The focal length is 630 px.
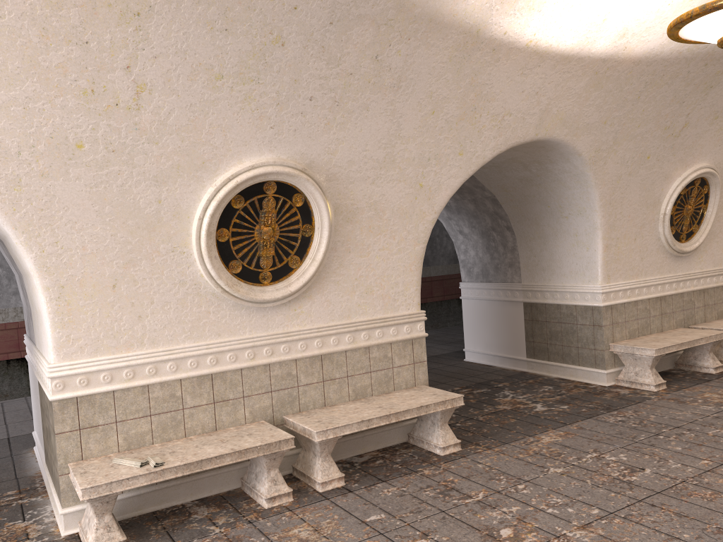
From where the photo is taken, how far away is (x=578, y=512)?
4.26 m

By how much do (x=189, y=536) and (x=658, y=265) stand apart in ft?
21.7

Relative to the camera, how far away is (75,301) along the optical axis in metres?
4.48

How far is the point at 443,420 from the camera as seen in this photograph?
565 centimetres

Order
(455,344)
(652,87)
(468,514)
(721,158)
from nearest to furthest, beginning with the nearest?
1. (468,514)
2. (652,87)
3. (721,158)
4. (455,344)

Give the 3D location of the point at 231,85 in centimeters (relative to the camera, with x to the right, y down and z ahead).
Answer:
(-91, -130, 438)

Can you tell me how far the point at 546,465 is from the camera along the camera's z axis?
16.9 ft

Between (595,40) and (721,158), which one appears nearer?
(595,40)

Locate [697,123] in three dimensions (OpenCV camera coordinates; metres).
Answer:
(3.98, -1.74, 7.41)

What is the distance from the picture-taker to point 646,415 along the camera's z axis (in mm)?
6312

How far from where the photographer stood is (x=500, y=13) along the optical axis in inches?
191

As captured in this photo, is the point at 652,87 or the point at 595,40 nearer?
the point at 595,40

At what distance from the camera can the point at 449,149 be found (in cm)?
576

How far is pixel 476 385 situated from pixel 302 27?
5295 mm

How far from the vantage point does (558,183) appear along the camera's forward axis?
24.4 feet

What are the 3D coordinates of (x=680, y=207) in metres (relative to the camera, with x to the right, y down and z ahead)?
(4.15, -0.82, 8.15)

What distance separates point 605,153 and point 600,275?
59.6 inches

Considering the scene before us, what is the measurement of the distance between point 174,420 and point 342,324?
1.65 meters

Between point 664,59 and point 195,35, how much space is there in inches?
183

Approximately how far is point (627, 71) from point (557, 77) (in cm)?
88

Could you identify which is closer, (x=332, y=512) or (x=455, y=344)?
(x=332, y=512)

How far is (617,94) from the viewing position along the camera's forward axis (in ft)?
20.8

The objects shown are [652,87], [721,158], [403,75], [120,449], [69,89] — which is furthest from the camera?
[721,158]
